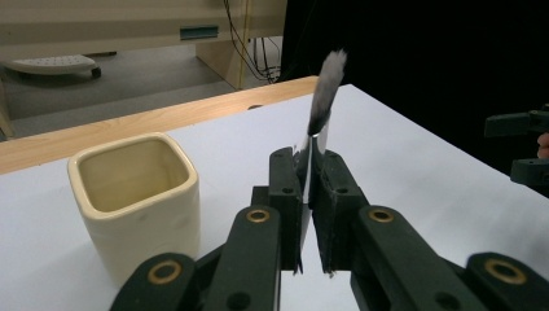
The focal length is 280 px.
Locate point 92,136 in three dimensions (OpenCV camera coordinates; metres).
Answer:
(-0.274, -0.029, 0.420)

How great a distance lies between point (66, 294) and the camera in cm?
23.9

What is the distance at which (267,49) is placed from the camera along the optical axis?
1927mm

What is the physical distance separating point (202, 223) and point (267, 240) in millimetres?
269

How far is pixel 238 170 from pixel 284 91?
30.1cm

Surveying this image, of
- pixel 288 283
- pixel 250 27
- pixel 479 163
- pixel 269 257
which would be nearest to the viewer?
pixel 269 257

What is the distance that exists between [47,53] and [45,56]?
0.013 m

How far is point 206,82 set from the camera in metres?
1.845

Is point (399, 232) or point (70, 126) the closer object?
point (399, 232)

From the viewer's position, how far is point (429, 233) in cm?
35.2

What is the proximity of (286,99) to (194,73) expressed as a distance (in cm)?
149.3

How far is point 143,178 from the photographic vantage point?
0.268 meters

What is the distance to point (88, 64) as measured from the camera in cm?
158.1

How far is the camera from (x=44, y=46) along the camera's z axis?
3.642 ft

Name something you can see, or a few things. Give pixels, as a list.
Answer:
- slim brush [320,123]

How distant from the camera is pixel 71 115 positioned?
4.499ft

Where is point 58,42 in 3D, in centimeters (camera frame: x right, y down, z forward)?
(-87.6, -46.1, 113.0)

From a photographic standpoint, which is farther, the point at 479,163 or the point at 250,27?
the point at 250,27
